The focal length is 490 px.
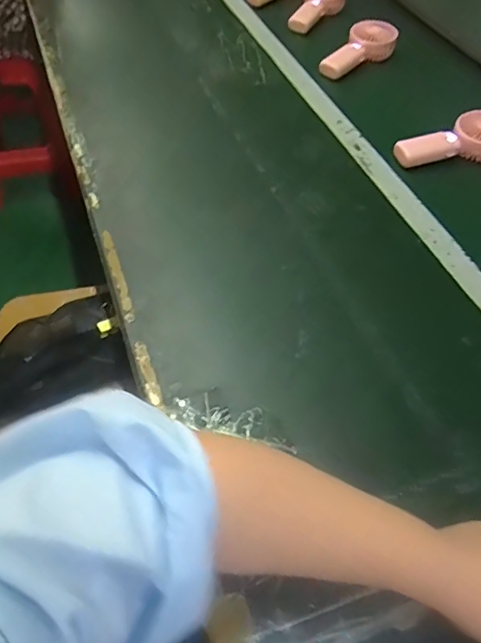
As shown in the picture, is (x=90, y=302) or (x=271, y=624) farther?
(x=90, y=302)

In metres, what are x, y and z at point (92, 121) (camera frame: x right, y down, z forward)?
(-0.229, -0.308, 0.757)

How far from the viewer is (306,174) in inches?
27.53

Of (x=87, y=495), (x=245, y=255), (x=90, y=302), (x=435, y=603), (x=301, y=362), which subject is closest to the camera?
(x=87, y=495)

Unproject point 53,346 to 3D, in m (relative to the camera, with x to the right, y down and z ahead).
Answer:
(-0.251, 0.033, 0.657)

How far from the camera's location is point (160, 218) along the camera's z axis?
2.096 feet

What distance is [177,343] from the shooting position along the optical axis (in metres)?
0.526

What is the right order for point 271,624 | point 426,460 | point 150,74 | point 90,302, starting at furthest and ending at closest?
point 150,74
point 90,302
point 426,460
point 271,624

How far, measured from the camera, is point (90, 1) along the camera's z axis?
1.026 metres

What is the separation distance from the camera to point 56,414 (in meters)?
0.273

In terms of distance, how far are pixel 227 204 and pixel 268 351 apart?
0.242 m

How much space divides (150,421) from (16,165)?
59.38 inches

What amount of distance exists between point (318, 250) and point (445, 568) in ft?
1.245

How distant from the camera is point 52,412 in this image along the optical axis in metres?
0.274

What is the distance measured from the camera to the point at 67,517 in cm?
22.4

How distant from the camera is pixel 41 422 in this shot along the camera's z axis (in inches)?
10.71

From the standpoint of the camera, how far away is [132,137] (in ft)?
2.440

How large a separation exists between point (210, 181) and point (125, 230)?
0.151m

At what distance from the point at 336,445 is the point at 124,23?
92.9cm

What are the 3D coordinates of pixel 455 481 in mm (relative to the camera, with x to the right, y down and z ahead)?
(191, 142, 436)

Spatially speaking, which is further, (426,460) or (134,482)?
(426,460)

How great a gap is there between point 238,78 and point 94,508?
2.671 feet

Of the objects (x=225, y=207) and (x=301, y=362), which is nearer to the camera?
(x=301, y=362)
